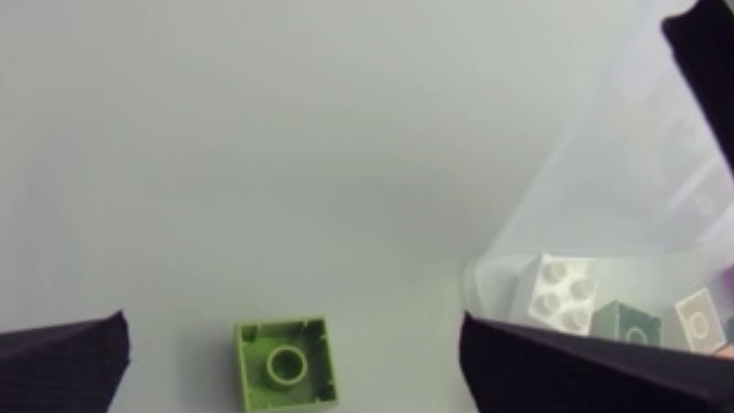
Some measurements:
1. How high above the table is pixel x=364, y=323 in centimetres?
0.0
